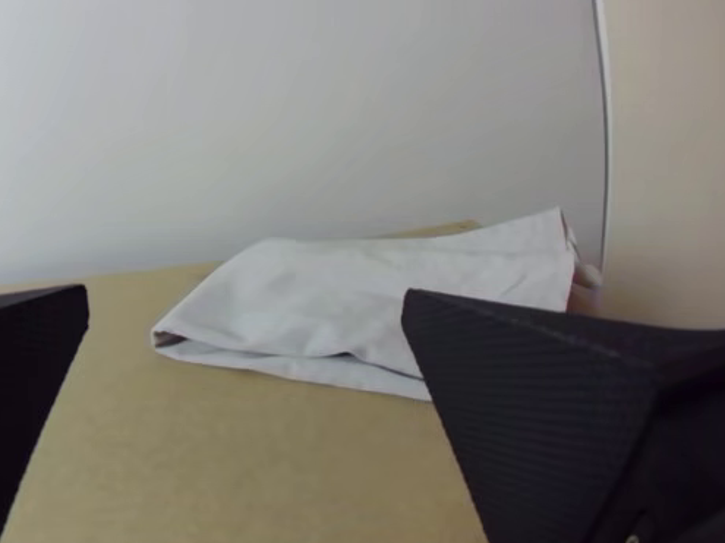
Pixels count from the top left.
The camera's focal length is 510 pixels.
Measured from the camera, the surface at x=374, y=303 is 0.422 meters away.
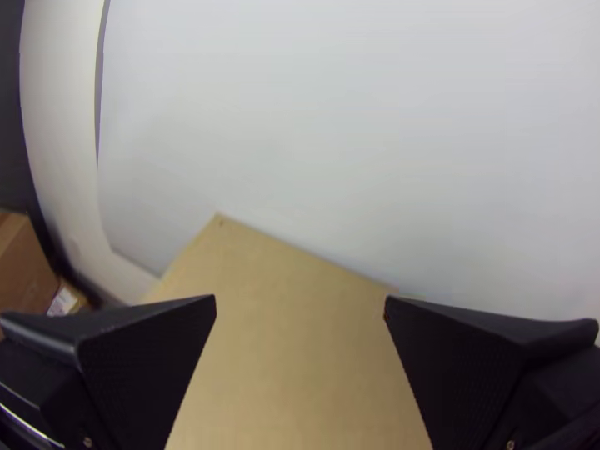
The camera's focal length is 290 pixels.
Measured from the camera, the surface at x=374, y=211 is 0.523 meters away.
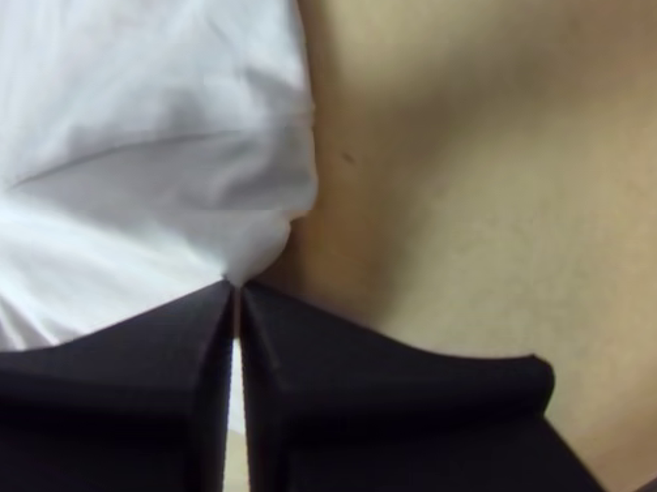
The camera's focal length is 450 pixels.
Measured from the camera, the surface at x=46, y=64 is 0.133 meters away.
